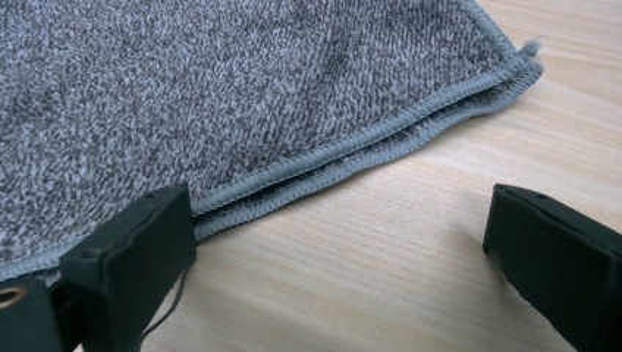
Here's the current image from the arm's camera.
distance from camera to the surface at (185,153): 0.111 metres
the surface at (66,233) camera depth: 0.091 metres
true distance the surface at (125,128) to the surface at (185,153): 0.026 metres
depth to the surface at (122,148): 0.112 metres
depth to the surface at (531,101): 0.133 metres
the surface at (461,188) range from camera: 0.116 metres
